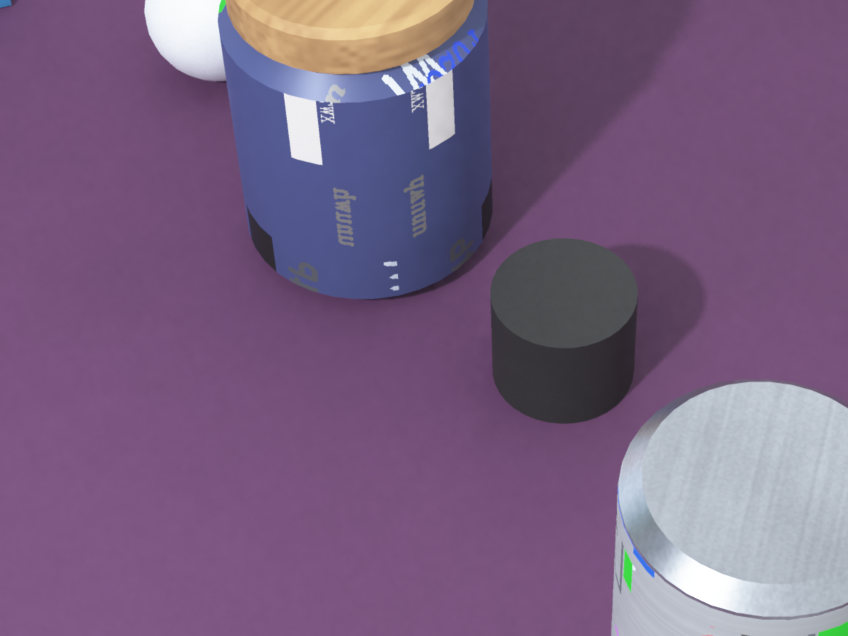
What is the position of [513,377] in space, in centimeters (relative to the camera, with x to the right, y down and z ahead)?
(2.3, 1.5, 55.8)

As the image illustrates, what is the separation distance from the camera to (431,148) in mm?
553

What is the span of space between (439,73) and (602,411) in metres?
0.099

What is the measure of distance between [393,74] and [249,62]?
37 millimetres

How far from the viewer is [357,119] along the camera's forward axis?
53.7 cm

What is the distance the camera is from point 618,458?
1.825 ft

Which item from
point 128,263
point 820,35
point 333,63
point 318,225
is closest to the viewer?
point 333,63

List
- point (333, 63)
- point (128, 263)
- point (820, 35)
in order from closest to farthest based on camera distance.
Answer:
1. point (333, 63)
2. point (128, 263)
3. point (820, 35)

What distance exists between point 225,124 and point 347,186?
10.1 cm

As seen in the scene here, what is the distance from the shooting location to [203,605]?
531mm

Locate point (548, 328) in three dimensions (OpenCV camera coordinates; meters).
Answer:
(0.031, 0.003, 0.545)

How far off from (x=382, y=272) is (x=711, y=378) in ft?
0.303

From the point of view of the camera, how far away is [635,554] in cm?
38.2

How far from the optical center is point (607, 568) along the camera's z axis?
1.751 feet

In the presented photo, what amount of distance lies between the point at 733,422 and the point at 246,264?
0.791 ft

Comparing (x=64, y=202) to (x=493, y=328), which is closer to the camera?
(x=493, y=328)

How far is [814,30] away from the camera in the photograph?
26.02 inches

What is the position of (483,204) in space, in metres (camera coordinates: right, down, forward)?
(0.016, -0.031, 0.591)

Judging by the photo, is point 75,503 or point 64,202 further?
point 64,202

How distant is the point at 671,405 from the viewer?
39.9cm

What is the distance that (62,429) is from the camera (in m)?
0.570

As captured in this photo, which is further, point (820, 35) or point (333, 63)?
point (820, 35)
